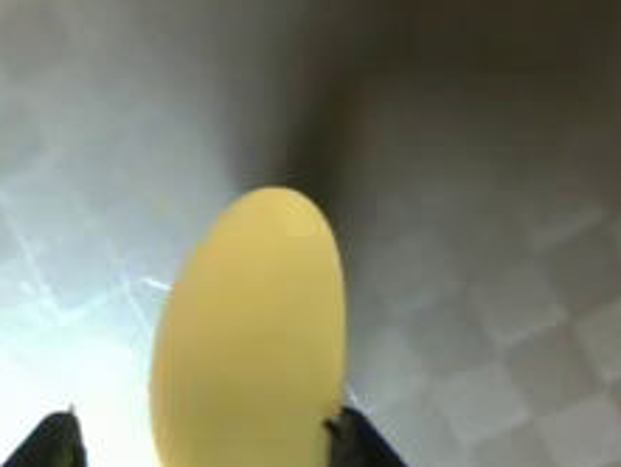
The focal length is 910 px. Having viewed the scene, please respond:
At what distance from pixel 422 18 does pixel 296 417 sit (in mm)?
73

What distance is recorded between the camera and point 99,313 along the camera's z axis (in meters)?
0.155

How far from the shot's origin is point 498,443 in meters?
0.160

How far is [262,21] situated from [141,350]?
5.9 centimetres

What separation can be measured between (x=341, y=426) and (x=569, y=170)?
2.89 inches

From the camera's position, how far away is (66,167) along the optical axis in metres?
0.150

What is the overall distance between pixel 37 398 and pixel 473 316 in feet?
0.247

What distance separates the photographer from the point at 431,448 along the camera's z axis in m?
0.160

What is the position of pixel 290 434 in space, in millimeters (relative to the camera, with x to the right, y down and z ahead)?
(-3, 21, 100)

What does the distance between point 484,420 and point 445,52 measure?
2.41 inches

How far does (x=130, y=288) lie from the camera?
0.154m

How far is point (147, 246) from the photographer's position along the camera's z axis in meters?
0.153

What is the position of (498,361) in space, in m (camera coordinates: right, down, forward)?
(0.030, 0.021, 0.157)

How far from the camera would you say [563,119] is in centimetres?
15.0

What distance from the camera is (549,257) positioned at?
154 millimetres

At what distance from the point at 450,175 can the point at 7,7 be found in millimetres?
78

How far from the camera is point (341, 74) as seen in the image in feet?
0.485

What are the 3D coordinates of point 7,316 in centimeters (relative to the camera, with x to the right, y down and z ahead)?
(-5.3, 1.4, 15.5)
